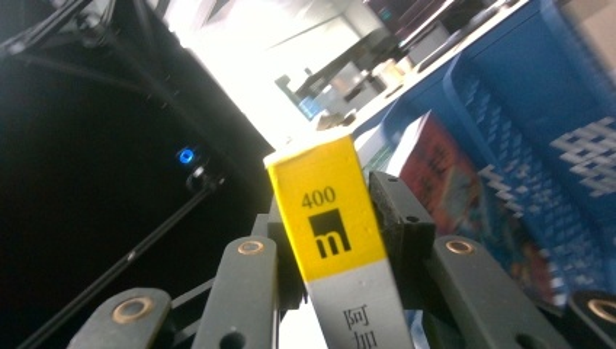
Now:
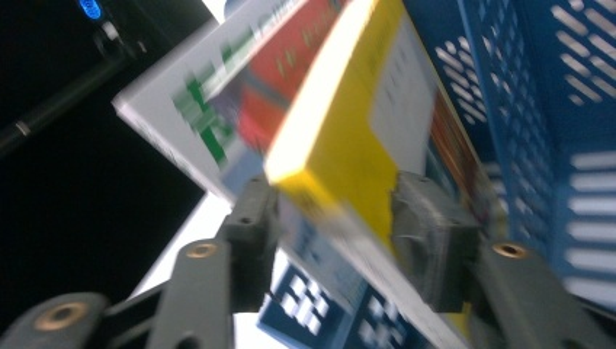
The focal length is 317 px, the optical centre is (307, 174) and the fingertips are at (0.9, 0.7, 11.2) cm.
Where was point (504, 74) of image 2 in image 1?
[530, 185]
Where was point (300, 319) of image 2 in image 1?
out of view
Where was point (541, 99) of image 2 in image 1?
[570, 196]
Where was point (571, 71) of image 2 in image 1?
[581, 175]
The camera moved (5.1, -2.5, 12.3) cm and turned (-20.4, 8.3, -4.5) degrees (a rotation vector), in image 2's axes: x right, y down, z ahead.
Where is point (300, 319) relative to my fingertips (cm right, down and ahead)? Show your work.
In image 1: out of view, so can't triangulate
Estimated depth ~ 27.7 cm
Right of the camera = (x - centre x) * depth / focal length = (300 - 307) * 27.7 / 317 = -0.6 cm
Down from the camera = (y - centre y) * depth / focal length = (319 - 174) * 27.7 / 317 = 12.7 cm
From the fingertips = (right, down, depth) - fingertips = (-0.6, 12.7, 27.7) - (0.9, 0.7, 11.2) = (-1.5, 12.0, 16.5) cm
If I closed now, would that point be between the fingertips? no
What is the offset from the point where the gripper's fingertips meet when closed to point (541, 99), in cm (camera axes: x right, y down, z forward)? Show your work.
In image 1: (570, 196)
Lens distortion: small
Corrected for the turn = (570, 196) rotated by (20.4, -8.3, 4.5) degrees = (508, 102)
Parallax in x = 508 - 541 = -33 px
Pixels from centre = 508 - 307 = 201 px
Depth = (focal length * move right - pixels from centre * move ahead) / parallax = (317 * 5.1 - 201 * 12.3) / (-33) = (1616.7 - 2472.3) / (-33) = -855.6 / (-33) = 25.9 cm
Right of the camera ~ 19.3 cm
Down from the camera ~ -6.2 cm
From the fingertips = (right, down, depth) - fingertips = (19.3, -6.2, 25.9) - (0.9, 0.7, 11.2) = (18.4, -6.9, 14.7) cm
If I closed now, would that point be between the fingertips? no
